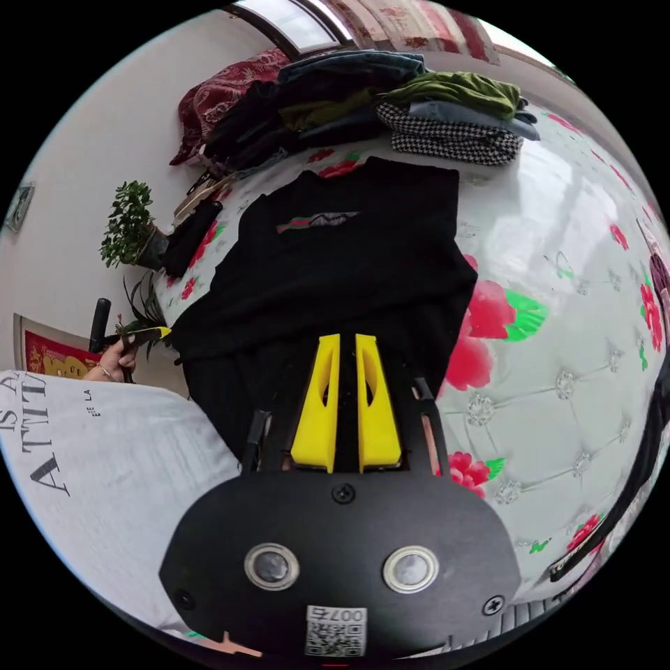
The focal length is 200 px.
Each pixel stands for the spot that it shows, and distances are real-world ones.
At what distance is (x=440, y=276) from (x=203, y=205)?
29.74 inches

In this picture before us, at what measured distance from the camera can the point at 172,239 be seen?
0.495m

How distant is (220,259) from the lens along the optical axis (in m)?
0.389

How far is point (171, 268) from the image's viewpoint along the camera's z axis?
47.2 centimetres

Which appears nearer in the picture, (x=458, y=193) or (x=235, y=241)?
(x=458, y=193)

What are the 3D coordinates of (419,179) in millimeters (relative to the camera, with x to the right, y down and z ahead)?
(125, -240, 218)

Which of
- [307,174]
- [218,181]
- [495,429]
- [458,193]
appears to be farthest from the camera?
[218,181]

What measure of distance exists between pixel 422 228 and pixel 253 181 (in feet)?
1.886

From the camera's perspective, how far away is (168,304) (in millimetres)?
487

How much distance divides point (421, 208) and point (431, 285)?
12.1cm

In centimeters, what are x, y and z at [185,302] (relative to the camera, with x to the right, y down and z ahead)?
(-39.3, -10.1, 41.9)

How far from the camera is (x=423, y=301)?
17.7 centimetres

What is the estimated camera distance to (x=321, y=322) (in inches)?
8.42

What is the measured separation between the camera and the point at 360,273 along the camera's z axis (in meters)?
0.205

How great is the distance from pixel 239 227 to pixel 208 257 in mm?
174

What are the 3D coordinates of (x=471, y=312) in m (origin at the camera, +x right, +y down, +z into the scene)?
(0.132, -0.028, 0.163)

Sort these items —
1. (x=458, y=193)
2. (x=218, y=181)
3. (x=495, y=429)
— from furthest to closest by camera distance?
(x=218, y=181)
(x=458, y=193)
(x=495, y=429)

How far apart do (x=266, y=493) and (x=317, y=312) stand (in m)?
0.190

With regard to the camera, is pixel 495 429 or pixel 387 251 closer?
pixel 495 429

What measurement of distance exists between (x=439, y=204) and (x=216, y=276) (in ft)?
1.338

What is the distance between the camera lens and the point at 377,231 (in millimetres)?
221

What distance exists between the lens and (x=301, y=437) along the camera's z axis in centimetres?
6.5

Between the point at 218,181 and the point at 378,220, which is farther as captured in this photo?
the point at 218,181
